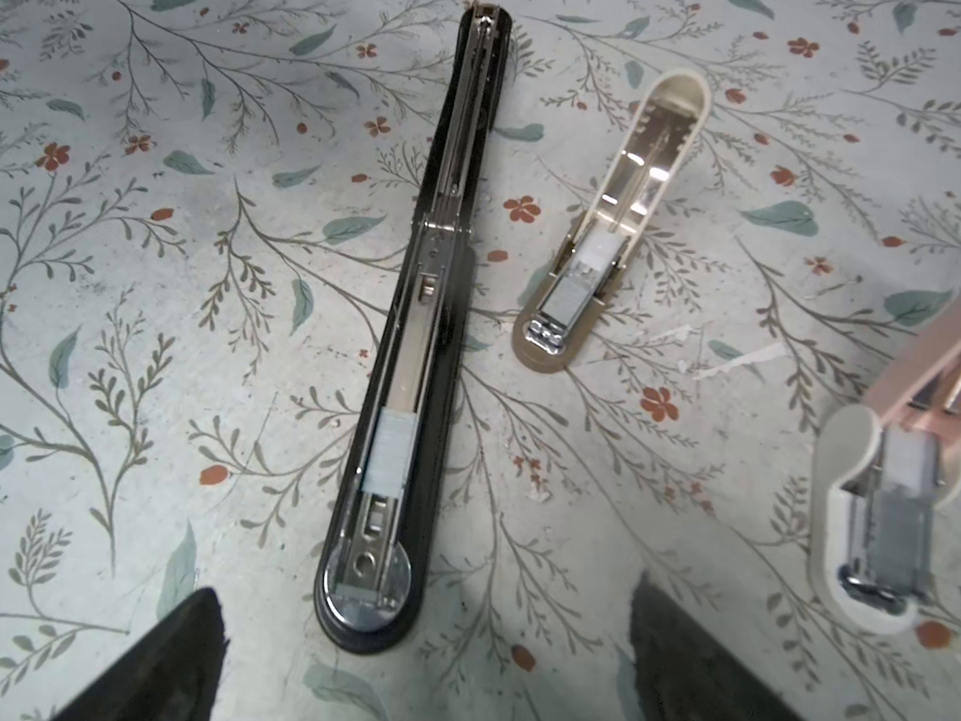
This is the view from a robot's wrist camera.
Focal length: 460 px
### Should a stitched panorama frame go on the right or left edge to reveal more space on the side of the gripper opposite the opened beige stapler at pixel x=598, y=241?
Left

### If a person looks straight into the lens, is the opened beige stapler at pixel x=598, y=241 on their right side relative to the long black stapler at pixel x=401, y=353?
No

